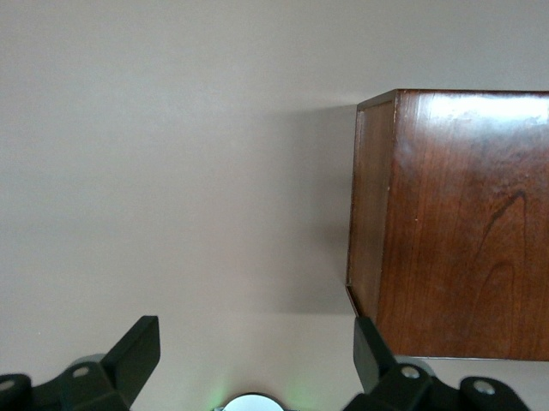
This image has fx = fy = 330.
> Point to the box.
(454, 223)
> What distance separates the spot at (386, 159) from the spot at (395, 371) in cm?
33.6 centimeters
